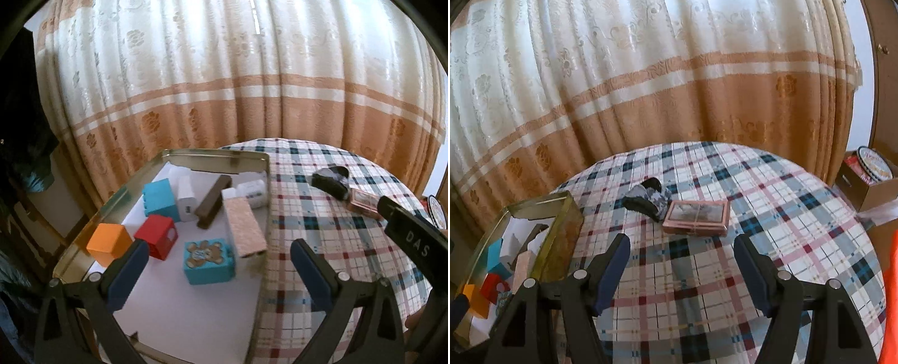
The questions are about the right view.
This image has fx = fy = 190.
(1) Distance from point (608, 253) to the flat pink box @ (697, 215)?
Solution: About 5.2 inches.
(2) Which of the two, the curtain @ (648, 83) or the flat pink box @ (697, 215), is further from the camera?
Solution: The curtain.
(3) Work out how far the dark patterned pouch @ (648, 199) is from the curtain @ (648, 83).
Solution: About 11.8 inches.
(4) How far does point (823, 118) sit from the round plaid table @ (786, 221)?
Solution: About 19.6 inches.
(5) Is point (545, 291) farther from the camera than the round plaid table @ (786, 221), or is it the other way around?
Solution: The round plaid table @ (786, 221).
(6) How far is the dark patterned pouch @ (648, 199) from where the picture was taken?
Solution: About 9.1 inches.
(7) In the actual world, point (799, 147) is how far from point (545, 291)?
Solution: About 28.0 inches.
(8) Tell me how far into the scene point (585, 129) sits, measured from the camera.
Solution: About 17.8 inches.
